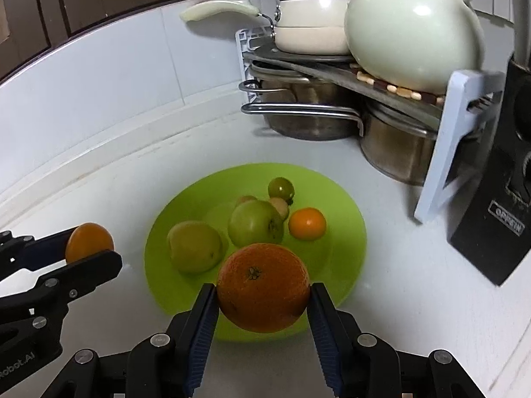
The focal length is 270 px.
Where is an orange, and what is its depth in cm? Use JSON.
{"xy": [262, 284], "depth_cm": 9.9}
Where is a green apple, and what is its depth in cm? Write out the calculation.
Pixel: (255, 220)
Opposite edges: (227, 225), (282, 220)
Size in pixels = sqrt((282 - 227)**2 + (225 - 220)**2) = 55 px
Actual size ~ 4.9 cm
Depth = focal length * actual size / size in pixels = 270 * 4.9 / 55 = 24.1 cm
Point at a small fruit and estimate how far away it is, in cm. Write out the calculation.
Pixel: (195, 245)
Opposite edges: (168, 251), (221, 242)
Size in pixels = sqrt((221 - 168)**2 + (251 - 242)**2) = 54 px
Actual size ~ 4.7 cm
Depth = focal length * actual size / size in pixels = 270 * 4.7 / 54 = 23.5 cm
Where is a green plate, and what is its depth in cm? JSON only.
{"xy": [334, 259], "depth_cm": 22.8}
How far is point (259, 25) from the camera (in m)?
0.410
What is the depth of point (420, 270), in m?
0.220
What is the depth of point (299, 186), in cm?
30.1
